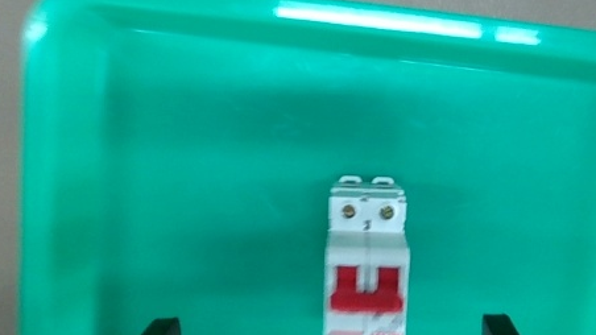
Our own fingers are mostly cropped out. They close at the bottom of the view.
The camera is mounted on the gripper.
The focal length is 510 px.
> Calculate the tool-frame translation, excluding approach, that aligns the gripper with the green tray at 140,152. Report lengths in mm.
110mm left and 39mm up.
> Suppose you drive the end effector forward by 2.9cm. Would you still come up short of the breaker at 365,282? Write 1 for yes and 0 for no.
1
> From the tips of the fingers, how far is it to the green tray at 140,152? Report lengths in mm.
166mm.
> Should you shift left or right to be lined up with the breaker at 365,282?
Right.
